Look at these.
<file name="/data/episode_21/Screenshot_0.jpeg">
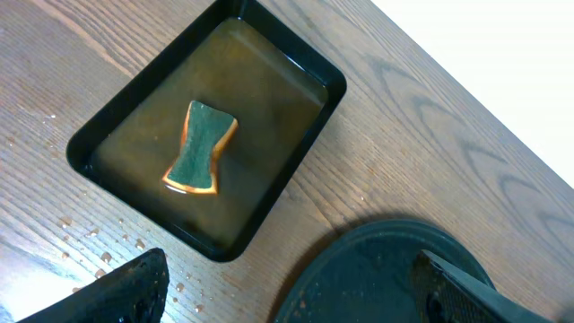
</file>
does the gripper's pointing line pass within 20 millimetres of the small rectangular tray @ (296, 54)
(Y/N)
N
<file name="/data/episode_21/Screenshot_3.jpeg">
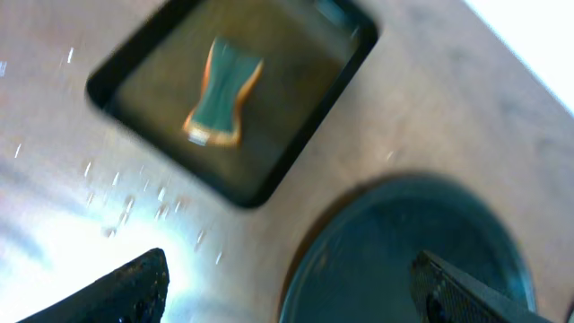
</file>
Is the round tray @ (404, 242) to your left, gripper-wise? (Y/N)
N
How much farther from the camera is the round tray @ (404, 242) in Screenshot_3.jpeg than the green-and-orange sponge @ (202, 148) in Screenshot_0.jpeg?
55 millimetres
